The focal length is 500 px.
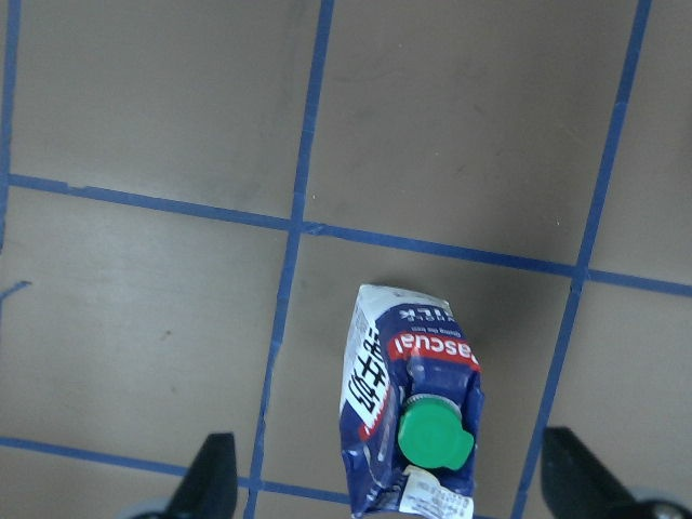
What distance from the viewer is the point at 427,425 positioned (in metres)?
0.237

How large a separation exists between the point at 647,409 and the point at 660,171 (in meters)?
0.203

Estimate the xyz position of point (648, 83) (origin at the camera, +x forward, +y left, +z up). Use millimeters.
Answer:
(388, -233, 136)

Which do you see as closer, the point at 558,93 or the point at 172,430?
the point at 558,93

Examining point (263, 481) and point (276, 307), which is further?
point (263, 481)

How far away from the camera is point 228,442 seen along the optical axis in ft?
0.456

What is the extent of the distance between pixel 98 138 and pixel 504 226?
337mm

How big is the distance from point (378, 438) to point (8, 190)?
1.208ft

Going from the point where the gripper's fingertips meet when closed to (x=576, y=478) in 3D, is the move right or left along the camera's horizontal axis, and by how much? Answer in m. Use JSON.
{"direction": "right", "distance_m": 0.044}

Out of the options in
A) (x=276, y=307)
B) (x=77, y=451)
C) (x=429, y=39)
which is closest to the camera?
(x=429, y=39)

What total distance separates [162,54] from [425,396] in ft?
1.077

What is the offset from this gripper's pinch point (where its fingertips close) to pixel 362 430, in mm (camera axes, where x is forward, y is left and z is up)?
(131, 3, -42)

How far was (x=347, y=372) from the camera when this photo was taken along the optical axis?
13.78 inches

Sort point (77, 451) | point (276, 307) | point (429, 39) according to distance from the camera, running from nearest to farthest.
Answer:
point (429, 39)
point (276, 307)
point (77, 451)

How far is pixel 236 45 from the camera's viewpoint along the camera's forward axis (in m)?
0.392

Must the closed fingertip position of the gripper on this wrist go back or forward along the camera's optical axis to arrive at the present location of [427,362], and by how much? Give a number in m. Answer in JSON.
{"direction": "forward", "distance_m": 0.091}

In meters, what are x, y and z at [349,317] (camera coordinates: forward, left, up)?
(0.427, -0.001, -0.049)

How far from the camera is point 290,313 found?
427mm

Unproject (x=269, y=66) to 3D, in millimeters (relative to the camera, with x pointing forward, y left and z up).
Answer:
(394, 62, 151)

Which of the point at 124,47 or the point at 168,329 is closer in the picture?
the point at 124,47

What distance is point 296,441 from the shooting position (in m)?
0.448

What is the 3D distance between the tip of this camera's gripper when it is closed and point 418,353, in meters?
0.098

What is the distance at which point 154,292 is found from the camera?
42.8 cm

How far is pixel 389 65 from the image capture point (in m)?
0.391

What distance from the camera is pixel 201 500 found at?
11.2 cm

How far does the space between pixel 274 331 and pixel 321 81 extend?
20.9 cm

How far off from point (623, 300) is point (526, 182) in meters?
0.130
